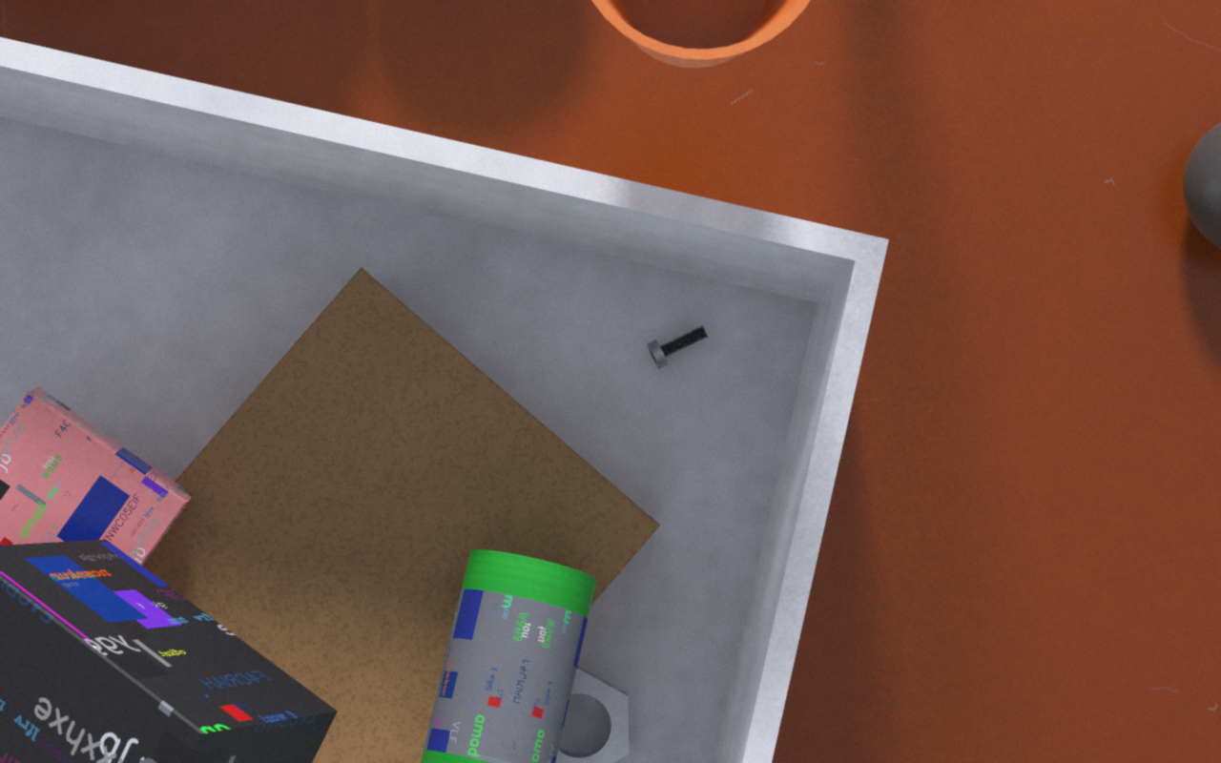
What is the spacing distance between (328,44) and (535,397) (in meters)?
0.17

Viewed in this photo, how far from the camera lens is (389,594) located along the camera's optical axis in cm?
101.4

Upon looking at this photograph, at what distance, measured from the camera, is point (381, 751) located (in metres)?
1.01

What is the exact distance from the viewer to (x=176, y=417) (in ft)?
3.48

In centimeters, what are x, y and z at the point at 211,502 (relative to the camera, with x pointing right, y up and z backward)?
(-15.3, -4.6, -101.6)

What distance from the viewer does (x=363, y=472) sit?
1017mm

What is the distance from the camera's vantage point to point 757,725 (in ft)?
2.92

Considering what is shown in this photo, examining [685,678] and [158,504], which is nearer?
[158,504]

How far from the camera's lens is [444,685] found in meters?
0.97

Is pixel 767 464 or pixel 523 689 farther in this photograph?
pixel 767 464

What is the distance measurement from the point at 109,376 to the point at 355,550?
132 millimetres

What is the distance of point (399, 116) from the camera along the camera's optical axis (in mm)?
1072

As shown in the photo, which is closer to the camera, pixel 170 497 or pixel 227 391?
pixel 170 497

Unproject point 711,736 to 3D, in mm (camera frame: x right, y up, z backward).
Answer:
(40, -141, -1055)

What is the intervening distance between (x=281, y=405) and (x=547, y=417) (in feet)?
0.36

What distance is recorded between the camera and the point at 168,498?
38.77 inches

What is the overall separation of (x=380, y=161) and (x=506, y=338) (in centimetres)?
15.4
